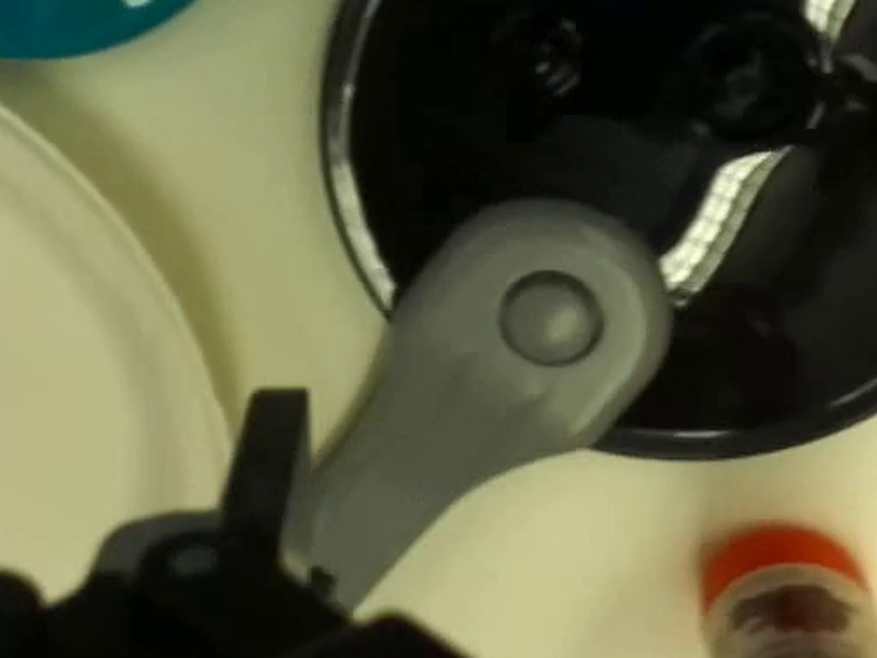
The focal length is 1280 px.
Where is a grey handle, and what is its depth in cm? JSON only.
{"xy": [488, 378], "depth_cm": 22.5}
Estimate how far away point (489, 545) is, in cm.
26.5
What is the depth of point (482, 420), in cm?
23.0
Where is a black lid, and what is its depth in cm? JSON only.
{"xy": [674, 103], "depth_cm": 21.2}
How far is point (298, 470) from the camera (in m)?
0.137
